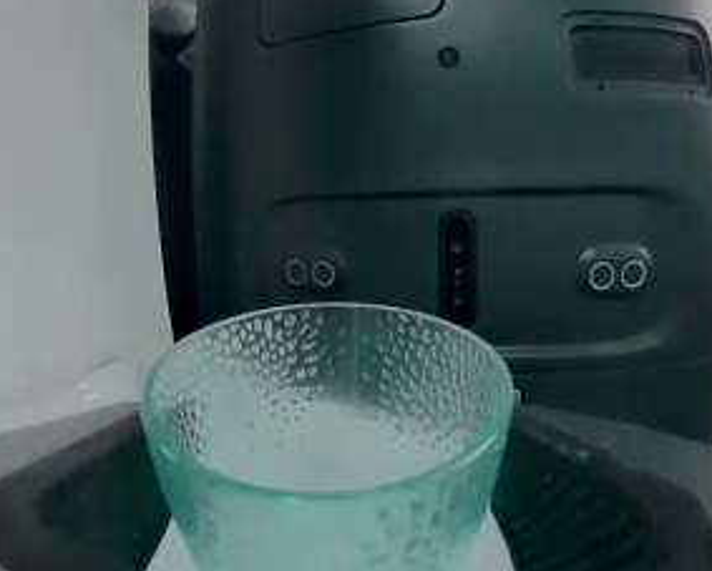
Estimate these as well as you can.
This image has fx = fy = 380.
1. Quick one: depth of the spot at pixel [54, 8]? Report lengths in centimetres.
17.8 cm
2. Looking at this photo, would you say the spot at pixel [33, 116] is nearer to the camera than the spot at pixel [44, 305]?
yes
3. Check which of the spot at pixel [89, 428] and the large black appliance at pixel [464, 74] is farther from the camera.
the large black appliance at pixel [464, 74]
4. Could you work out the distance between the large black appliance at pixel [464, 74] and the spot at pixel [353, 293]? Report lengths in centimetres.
18.5 cm
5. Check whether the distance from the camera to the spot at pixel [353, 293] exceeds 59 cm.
no
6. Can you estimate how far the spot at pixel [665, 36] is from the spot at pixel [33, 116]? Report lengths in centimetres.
45.4 cm
